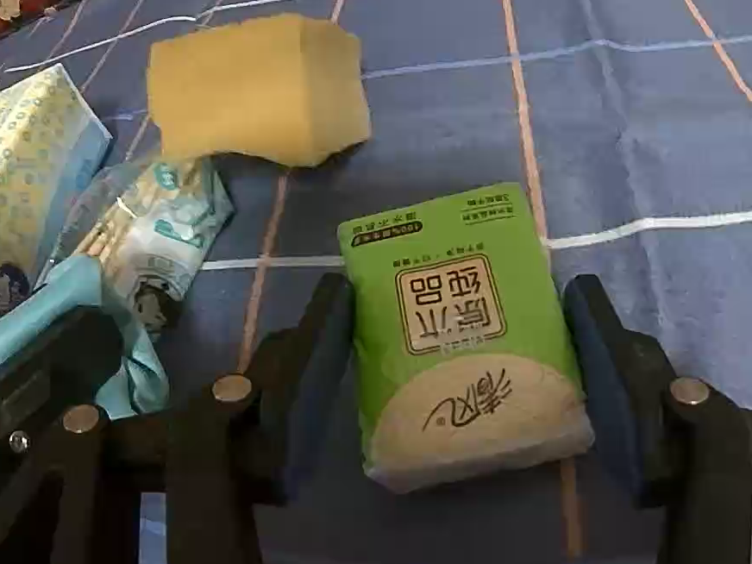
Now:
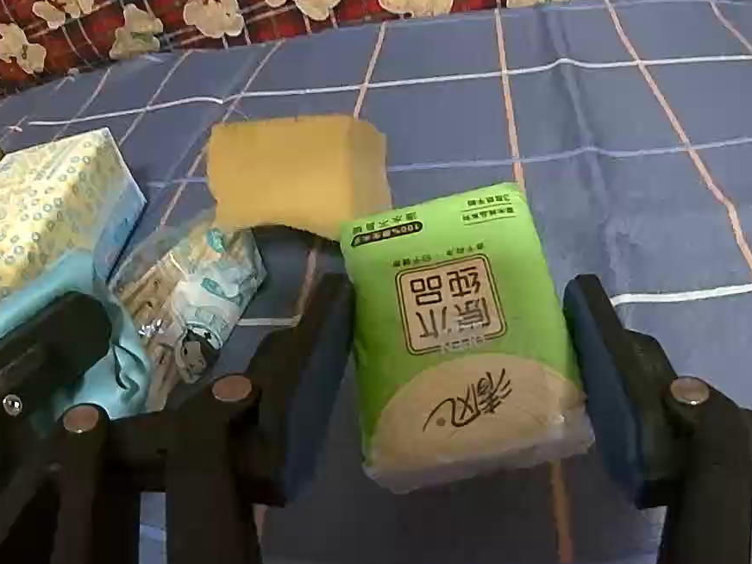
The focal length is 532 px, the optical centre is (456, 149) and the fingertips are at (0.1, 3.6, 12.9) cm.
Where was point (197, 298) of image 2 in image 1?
[150, 245]
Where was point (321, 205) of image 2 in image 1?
[276, 125]
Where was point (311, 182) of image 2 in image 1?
[263, 99]
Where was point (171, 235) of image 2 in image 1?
[121, 173]
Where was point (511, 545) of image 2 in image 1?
[518, 539]
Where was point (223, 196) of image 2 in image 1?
[166, 123]
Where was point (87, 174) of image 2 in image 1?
[39, 117]
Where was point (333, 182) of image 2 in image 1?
[288, 97]
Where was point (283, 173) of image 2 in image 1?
[230, 91]
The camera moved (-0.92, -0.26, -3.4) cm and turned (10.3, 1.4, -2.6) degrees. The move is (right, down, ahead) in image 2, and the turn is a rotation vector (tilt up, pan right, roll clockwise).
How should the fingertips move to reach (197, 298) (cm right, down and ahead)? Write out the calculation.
In image 1: (150, 245)
Lens distortion: too large to triangulate
Depth ≈ 17.5 cm
Right of the camera ≈ -9.6 cm
Down from the camera ≈ 5.5 cm
From the fingertips = (right, down, depth) − fingertips = (-9.6, 5.5, 17.5) − (0.1, 3.6, 12.9) = (-9.7, 1.9, 4.6) cm
Would the fingertips close on that exact spot? no
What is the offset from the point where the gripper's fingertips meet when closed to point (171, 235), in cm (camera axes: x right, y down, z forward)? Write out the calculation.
In image 1: (121, 173)
Lens distortion: too large to triangulate
Depth ≈ 21.0 cm
Right of the camera ≈ -12.7 cm
Down from the camera ≈ 3.8 cm
From the fingertips = (right, down, depth) − fingertips = (-12.7, 3.8, 21.0) − (0.1, 3.6, 12.9) = (-12.8, 0.2, 8.1) cm
Would the fingertips close on that exact spot? no
